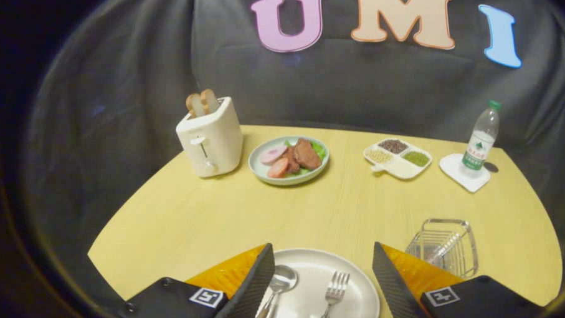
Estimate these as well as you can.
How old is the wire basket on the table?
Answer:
Can't tell from the photo.
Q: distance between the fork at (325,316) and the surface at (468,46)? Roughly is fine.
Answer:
Around 33 in
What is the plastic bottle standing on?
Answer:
The plastic bottle is standing on a white coaster.
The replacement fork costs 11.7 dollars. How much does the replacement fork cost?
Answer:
The replacement fork costs 11.7 dollars.
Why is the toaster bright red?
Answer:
It isn't red; it's white.
